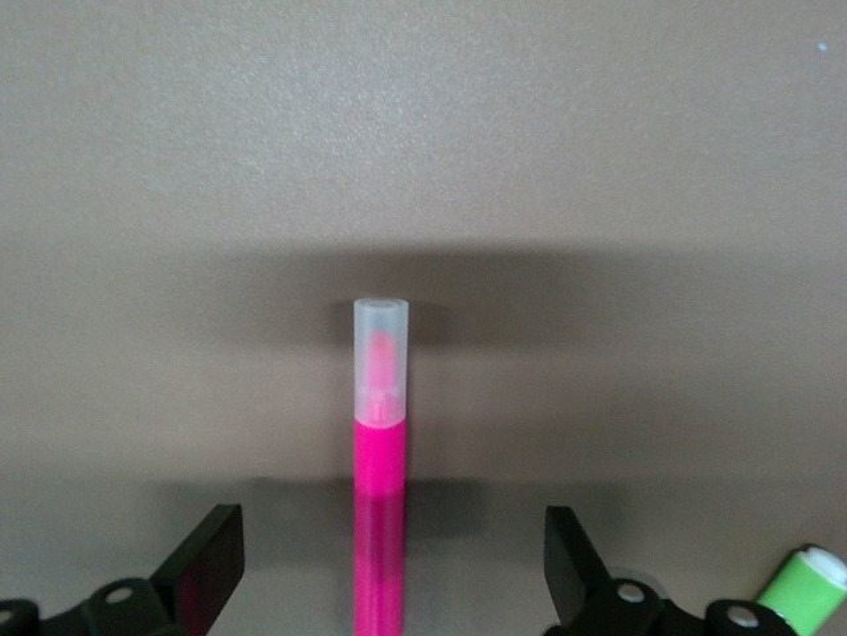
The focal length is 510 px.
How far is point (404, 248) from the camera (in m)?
0.14
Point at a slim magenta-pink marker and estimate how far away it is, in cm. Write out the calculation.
Location: (380, 452)
Opposite edges: (354, 467), (405, 467)
Span in pixels = 405 - 354 = 51 px
Actual span ≈ 1.5 cm
Distance = focal length · actual span / span in pixels = 510 · 1.5 / 51 = 15.0 cm
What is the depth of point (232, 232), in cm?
14.2
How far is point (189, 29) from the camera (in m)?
0.13
